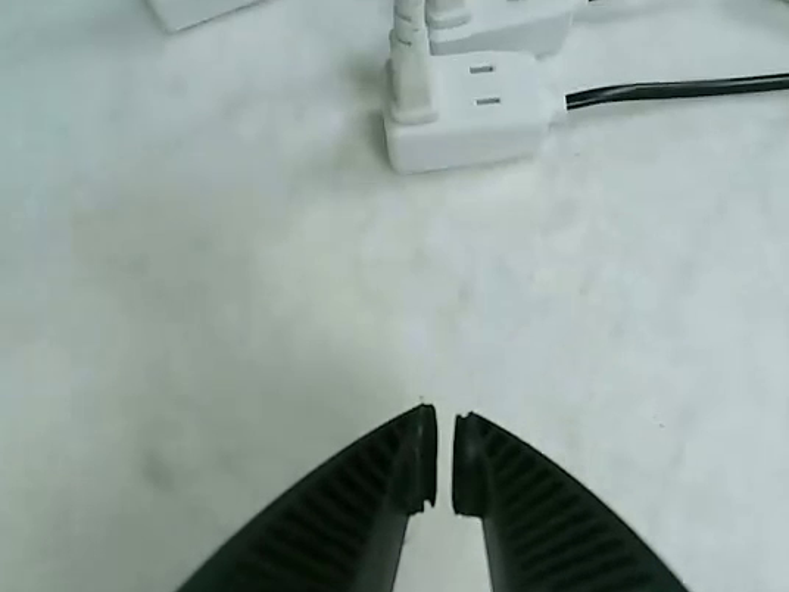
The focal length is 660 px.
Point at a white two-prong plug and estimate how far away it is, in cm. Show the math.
Pixel: (468, 108)
Edges: (389, 83), (542, 83)
Size in the image = 542 − 389 = 153 px
Actual size ≈ 4.8 cm
Depth = focal length × actual size / size in the image = 660 × 4.8 / 153 = 20.7 cm
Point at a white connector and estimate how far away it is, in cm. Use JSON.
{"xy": [465, 22], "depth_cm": 20.7}
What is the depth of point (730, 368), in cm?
19.0
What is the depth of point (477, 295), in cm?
19.8
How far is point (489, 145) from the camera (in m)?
0.208
